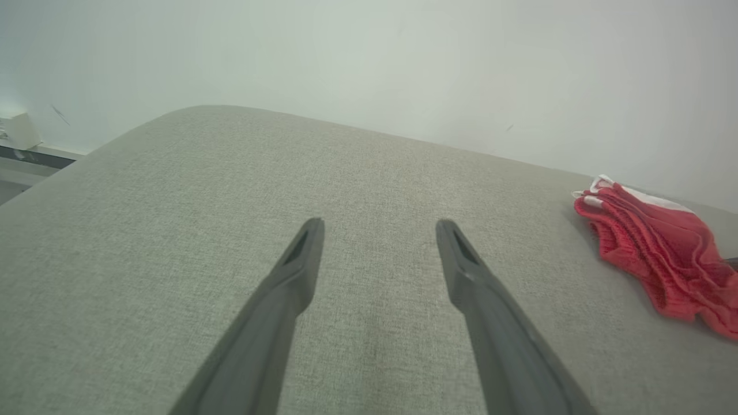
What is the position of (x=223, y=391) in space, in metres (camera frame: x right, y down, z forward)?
(-0.029, 0.035, 0.054)

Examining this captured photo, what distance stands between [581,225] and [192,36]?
2.342 feet

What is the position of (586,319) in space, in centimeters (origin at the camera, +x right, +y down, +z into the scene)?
(15.7, 7.3, 19.5)

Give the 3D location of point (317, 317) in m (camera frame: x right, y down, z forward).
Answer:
(-0.032, 0.061, 0.170)

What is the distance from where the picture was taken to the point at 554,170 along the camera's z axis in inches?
16.00

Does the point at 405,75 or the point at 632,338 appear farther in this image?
the point at 405,75

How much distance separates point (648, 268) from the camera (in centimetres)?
21.5

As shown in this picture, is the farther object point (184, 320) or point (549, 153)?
point (549, 153)

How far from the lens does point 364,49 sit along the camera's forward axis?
1.693 ft

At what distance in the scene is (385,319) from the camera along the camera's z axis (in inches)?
6.87

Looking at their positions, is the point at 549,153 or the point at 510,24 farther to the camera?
the point at 549,153

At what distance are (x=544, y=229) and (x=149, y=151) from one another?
41.1 cm

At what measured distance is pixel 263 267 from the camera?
0.189m

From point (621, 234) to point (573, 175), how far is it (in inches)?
8.29

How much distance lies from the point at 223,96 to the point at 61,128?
483 mm

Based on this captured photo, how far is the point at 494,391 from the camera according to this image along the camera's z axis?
63 millimetres

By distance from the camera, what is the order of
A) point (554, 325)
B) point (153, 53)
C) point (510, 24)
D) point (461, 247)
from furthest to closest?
point (153, 53) → point (510, 24) → point (554, 325) → point (461, 247)

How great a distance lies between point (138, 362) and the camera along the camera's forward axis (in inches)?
5.44

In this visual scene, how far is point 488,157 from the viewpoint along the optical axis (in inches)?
15.75

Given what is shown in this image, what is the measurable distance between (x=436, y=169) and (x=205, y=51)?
1.746 ft

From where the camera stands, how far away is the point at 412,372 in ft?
0.510

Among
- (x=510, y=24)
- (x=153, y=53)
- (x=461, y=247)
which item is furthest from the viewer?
(x=153, y=53)

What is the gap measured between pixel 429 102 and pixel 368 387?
1.772 feet
